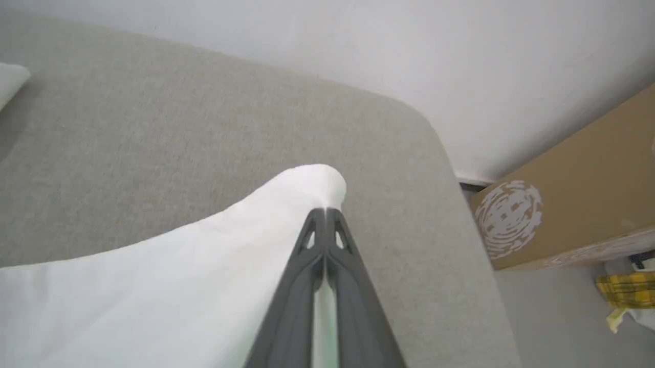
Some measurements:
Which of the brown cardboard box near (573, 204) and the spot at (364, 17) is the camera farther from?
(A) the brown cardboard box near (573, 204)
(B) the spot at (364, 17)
A
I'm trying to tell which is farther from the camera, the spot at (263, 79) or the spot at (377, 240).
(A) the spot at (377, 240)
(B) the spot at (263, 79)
B
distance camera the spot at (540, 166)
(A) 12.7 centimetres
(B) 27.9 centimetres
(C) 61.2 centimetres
C
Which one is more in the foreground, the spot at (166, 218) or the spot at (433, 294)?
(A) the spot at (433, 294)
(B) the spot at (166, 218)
B
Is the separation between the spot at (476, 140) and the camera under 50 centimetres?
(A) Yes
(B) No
B
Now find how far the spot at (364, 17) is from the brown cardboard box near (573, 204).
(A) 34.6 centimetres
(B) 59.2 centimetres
B
